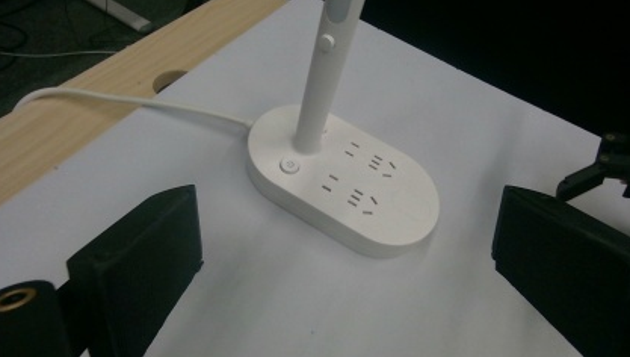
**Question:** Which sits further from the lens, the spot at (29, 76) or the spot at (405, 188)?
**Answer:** The spot at (29, 76)

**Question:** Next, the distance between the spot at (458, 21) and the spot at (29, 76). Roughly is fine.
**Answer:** ~141 centimetres

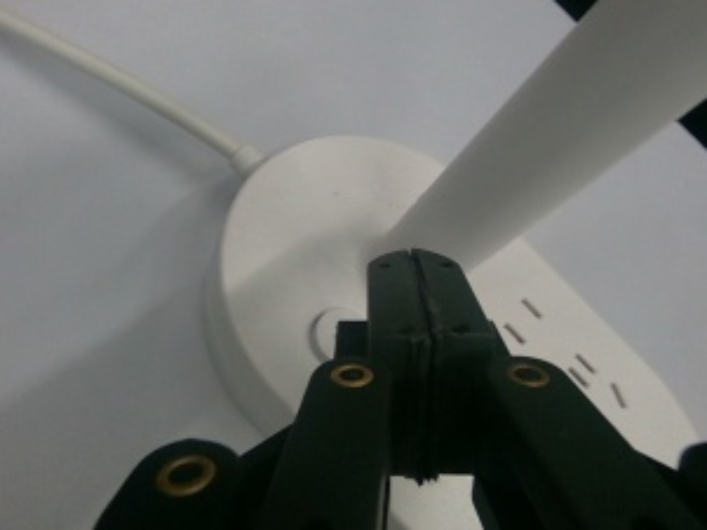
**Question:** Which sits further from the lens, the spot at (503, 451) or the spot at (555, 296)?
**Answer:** The spot at (555, 296)

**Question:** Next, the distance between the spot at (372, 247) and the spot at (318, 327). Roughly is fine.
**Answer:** ~3 centimetres

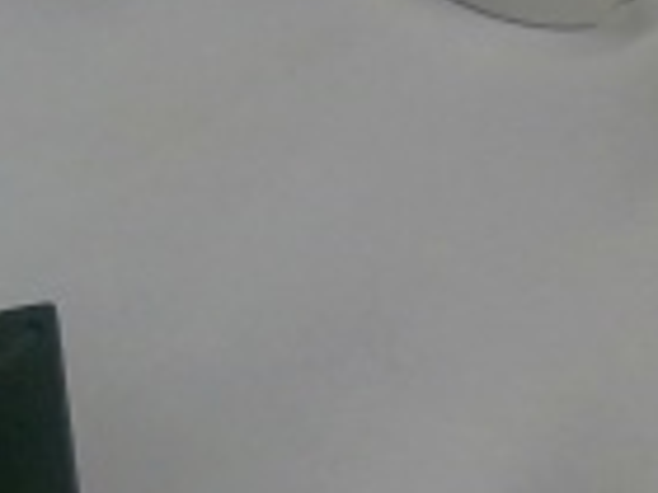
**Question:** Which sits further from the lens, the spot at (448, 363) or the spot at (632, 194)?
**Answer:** The spot at (632, 194)

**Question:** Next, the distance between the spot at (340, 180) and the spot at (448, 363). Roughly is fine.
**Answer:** ~6 centimetres

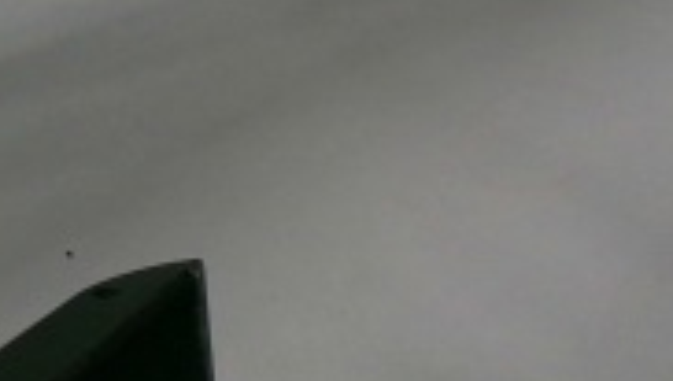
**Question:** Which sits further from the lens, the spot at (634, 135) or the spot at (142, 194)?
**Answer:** The spot at (142, 194)

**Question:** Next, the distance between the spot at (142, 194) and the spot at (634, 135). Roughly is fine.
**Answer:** ~15 centimetres

